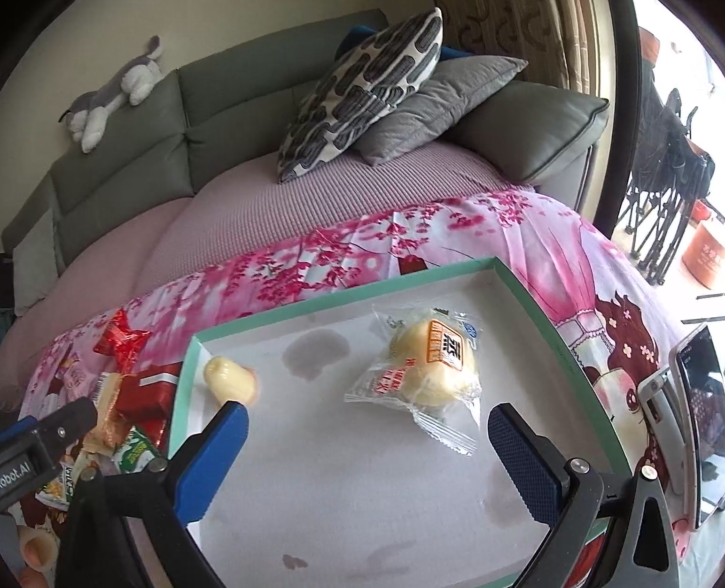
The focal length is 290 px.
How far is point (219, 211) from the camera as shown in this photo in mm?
487

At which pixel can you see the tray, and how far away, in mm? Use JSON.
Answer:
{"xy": [508, 316], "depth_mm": 221}

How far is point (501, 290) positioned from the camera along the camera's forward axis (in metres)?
0.235

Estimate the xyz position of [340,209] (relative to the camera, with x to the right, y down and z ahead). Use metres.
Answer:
(-0.031, -0.123, 0.407)

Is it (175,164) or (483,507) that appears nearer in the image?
(483,507)

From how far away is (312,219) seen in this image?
1.324 ft

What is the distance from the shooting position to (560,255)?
0.267 metres

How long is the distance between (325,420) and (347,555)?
0.319 ft

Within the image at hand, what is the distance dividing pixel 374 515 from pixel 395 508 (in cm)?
1.3

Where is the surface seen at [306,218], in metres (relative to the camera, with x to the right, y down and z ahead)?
(-0.082, -0.110, 0.408)

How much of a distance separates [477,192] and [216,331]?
1.368 feet

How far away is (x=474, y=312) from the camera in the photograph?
233 millimetres

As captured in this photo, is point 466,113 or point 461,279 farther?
point 466,113

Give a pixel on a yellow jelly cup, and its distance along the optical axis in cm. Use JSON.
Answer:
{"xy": [231, 378], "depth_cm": 19.4}

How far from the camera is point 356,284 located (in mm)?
286

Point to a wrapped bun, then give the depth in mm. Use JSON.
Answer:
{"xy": [428, 369], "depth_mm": 150}

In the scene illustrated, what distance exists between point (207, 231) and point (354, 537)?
489 millimetres

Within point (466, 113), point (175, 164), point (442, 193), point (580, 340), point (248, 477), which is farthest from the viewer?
point (175, 164)

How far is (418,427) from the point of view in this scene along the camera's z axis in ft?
0.569

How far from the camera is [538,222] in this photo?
31.5cm
